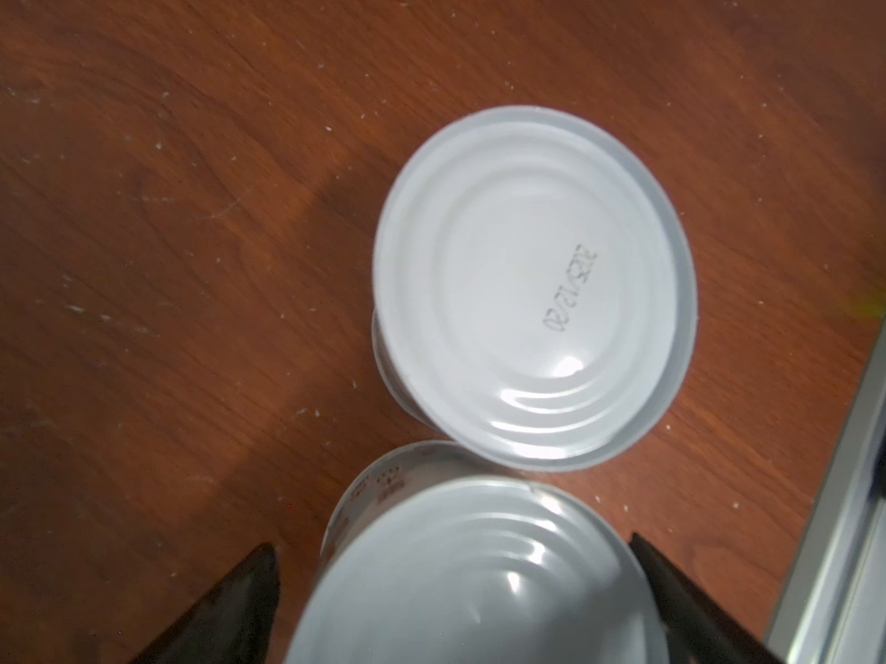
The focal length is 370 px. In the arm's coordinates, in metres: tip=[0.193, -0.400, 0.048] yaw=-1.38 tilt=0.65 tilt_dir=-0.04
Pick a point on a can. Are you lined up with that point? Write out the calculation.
Can: pixel (537, 291)
Where the gripper would land if it went straight down: (449, 562)
Offset right in the image: about 0.015 m
Offset up in the image: about 0.059 m
Image right, in the arm's axes = (cos(yaw), sin(yaw)) = (cos(-1.38), sin(-1.38)) = (0.190, -0.982)
Image up, in the arm's axes = (-sin(yaw), cos(yaw)) = (0.982, 0.190)
Move = offset right * image right + offset up * image up = 0.015 * (0.190, -0.982) + 0.059 * (0.982, 0.190) = (0.061, -0.004) m
Goal = tip + move = (0.193, -0.400) + (0.061, -0.004) = (0.254, -0.404) m
Distance to move = sqrt(0.061^2 + (-0.004)^2) = 0.061 m
Lined up (within 0.02 m)? 0.061 >= 0.02, so no
